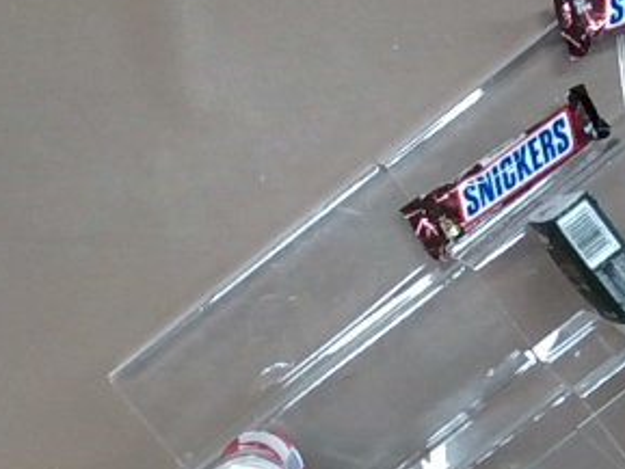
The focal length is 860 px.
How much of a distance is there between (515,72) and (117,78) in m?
0.267

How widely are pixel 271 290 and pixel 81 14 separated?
8.73 inches

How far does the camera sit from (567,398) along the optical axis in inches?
18.29

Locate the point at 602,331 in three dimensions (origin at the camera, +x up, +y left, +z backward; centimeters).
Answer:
(-5.9, -17.7, -51.3)

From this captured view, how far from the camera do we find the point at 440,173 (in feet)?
1.900

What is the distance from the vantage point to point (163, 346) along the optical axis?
59.0 centimetres

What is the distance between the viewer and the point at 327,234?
585mm

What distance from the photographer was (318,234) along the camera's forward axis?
58.6 cm

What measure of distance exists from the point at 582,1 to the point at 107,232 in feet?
1.127

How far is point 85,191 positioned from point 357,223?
185 mm

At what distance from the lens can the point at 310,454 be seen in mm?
595

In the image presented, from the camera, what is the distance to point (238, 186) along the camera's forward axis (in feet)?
1.944

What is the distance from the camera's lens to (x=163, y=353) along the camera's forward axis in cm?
59.0

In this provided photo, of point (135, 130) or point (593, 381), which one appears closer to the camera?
point (593, 381)

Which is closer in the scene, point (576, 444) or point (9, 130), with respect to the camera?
point (576, 444)

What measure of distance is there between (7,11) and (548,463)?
1.471ft

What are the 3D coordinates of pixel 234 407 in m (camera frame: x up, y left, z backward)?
(-0.120, 0.054, -0.589)

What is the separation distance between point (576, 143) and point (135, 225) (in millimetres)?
294

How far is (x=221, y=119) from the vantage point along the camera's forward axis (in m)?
0.592

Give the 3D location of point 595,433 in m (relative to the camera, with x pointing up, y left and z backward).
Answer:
(-0.107, -0.153, -0.448)
